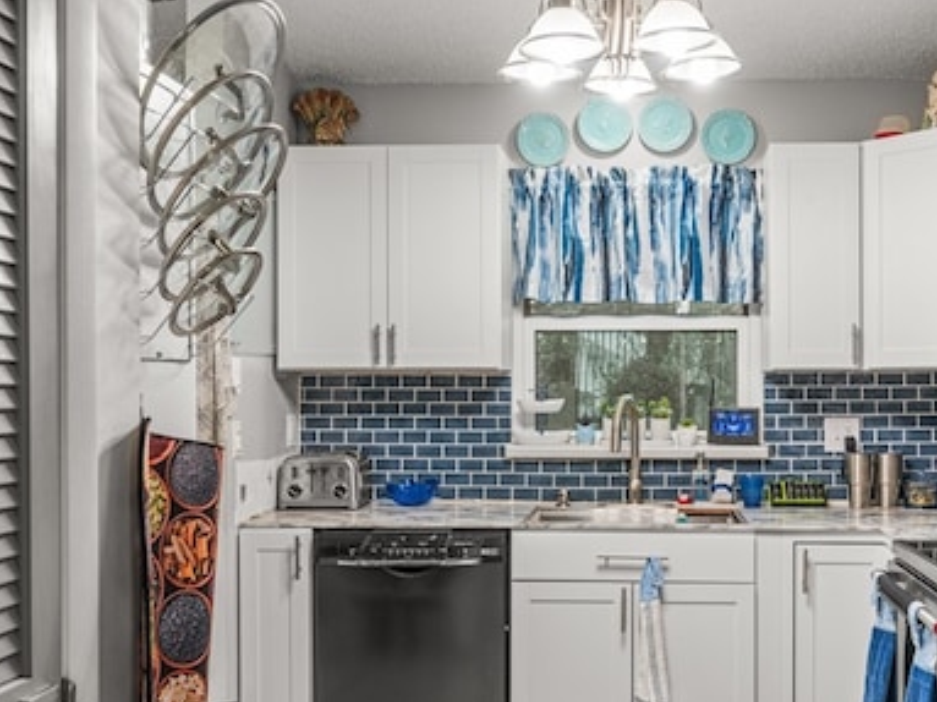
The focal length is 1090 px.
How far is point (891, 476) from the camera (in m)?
4.230
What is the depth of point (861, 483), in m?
4.270
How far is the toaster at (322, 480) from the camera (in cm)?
412.9
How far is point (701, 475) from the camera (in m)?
4.391
